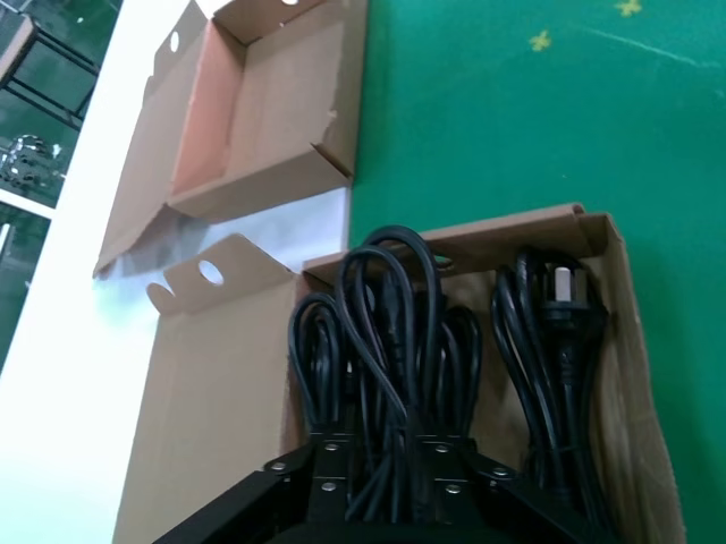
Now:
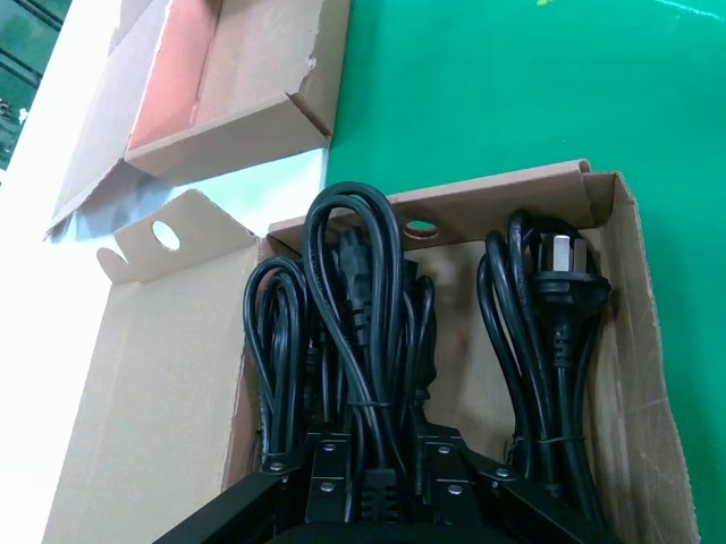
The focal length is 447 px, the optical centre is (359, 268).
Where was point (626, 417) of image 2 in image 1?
[628, 426]
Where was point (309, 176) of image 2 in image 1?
[333, 212]
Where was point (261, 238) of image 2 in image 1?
[297, 274]
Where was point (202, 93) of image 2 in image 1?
[232, 137]
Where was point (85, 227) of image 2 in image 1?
[131, 263]
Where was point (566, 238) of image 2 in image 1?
[566, 270]
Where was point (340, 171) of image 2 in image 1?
[362, 207]
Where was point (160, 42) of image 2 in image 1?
[194, 95]
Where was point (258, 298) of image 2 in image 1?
[300, 330]
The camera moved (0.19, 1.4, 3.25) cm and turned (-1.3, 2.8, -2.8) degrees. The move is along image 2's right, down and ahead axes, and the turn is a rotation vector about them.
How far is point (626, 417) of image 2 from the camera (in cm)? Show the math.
In image 1: (628, 426)
Lens distortion: small
With the camera's turn undone = (628, 426) rotated by (1.3, -2.8, 2.8) degrees = (590, 423)
Disparity in x = 590 - 626 = -36 px
Pixels from centre = 590 - 359 = 231 px
Depth = (focal length * move right - pixels from centre * move ahead) / disparity = (447 * 0.19 - 231 * 3.25) / (-36) = (84.93 - 750.75) / (-36) = -665.82 / (-36) = 18.5 cm
